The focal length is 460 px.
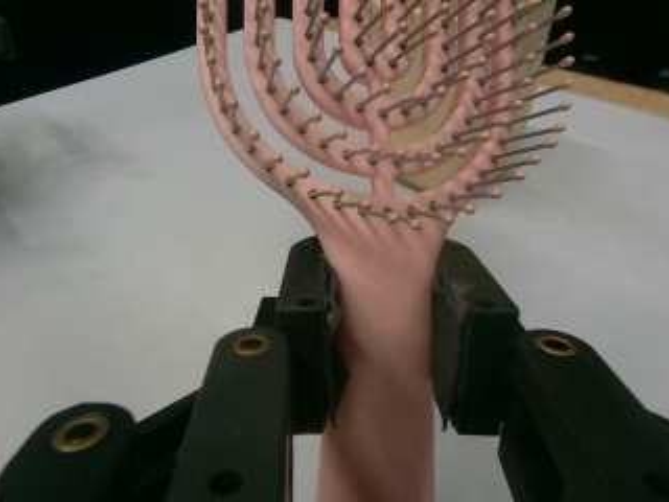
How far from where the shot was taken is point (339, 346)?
8.5cm

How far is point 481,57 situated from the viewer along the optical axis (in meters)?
0.075

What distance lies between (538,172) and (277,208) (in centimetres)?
17.8

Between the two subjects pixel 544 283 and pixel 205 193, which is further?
pixel 205 193

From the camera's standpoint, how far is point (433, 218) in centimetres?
8.1

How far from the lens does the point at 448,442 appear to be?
0.176 m

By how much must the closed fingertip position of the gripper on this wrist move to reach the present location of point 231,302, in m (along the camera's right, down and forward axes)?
(-0.062, 0.020, 0.124)

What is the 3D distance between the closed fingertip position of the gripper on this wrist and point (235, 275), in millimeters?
153

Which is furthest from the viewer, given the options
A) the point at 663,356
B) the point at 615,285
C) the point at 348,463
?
the point at 615,285

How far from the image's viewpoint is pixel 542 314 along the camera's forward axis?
0.718ft

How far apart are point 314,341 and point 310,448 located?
0.407ft

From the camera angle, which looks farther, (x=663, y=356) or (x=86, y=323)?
(x=86, y=323)

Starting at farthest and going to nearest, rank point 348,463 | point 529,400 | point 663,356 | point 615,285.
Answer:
point 615,285 → point 663,356 → point 348,463 → point 529,400

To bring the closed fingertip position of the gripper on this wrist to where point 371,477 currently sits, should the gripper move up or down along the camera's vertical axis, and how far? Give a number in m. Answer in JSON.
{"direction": "down", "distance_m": 0.035}

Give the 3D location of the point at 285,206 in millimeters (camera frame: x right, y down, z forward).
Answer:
(-32, -29, 295)

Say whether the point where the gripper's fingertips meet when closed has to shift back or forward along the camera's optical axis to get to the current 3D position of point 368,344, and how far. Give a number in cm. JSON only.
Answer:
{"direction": "back", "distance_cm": 2.8}

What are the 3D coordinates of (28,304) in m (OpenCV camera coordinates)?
(-0.166, 0.029, 0.244)

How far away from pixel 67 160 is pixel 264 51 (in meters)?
0.353

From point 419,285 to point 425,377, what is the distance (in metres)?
0.019

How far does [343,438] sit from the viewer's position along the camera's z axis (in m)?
0.083

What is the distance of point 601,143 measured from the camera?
331 mm

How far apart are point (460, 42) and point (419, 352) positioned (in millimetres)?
55

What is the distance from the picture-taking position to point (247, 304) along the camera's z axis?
23.5cm

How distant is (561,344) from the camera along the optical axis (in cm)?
7.0

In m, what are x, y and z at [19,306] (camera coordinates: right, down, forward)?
(-0.170, 0.030, 0.243)
